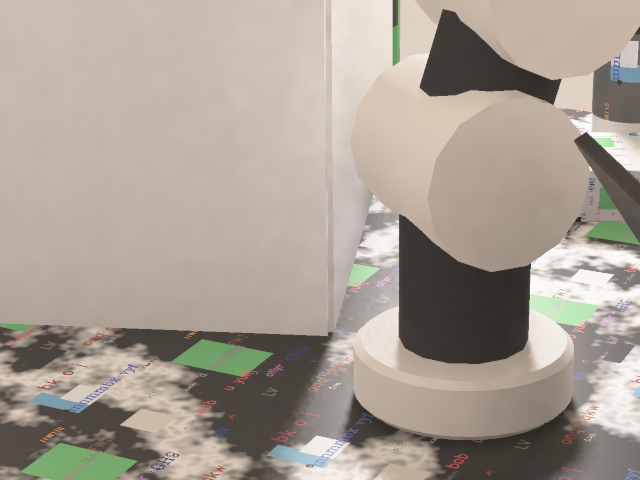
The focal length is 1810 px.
pixel (405, 53) z-depth (metres):
5.317
camera range to pixel (85, 31) (metres):
1.056
pixel (294, 311) distance to camera (metres):
1.103
true distance pixel (294, 311) to pixel (388, 272) (metres):
0.120
pixel (258, 63) z-depth (metres):
1.050
d(pixel (258, 63), pixel (85, 31)) (metres):
0.103
pixel (33, 117) depth value (metres):
1.079
